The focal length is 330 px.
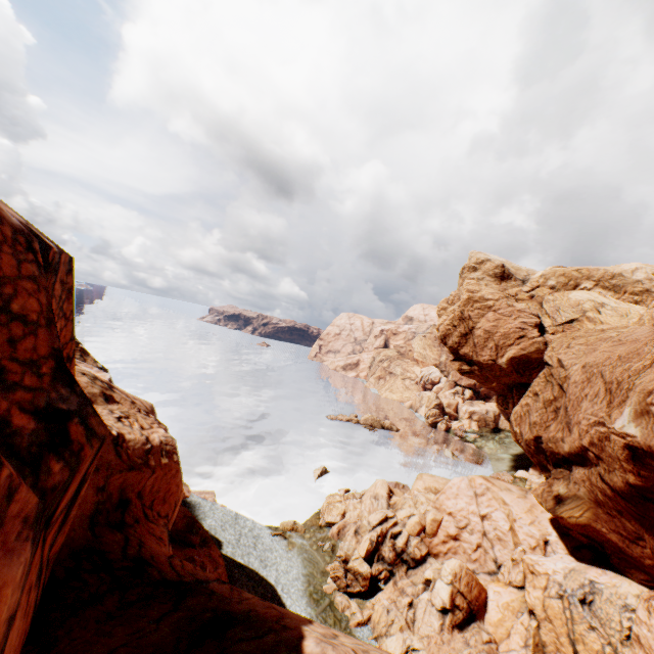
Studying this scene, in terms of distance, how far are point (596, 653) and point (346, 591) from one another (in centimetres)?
1588

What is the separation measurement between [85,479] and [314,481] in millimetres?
42938

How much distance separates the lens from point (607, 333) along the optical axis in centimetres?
2469

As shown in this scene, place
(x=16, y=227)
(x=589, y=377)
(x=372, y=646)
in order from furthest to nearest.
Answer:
1. (x=589, y=377)
2. (x=372, y=646)
3. (x=16, y=227)

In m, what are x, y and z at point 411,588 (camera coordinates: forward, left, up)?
(26.66, -6.87, -21.28)

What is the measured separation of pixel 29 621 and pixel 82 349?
30.7 meters

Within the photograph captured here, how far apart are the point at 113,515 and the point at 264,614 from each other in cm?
584

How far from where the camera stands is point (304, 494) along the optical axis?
41438mm

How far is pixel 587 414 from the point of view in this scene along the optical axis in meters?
19.6

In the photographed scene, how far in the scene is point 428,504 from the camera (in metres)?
31.6

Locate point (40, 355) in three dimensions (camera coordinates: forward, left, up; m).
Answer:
(5.20, 4.56, -0.45)

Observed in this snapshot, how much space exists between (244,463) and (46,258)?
44596 millimetres

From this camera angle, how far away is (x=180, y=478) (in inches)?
529

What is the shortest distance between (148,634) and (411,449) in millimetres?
65890

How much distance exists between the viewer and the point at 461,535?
29.1 m

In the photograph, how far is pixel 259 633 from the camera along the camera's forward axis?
686 centimetres

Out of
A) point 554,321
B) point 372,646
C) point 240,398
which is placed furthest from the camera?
point 240,398

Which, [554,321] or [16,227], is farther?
[554,321]

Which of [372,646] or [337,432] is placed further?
[337,432]

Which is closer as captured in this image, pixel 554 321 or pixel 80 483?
pixel 80 483

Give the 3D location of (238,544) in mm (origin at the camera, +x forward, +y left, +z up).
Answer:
(28750, 7771, -19092)

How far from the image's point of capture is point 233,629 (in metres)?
6.86

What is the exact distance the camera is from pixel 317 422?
70.1 metres
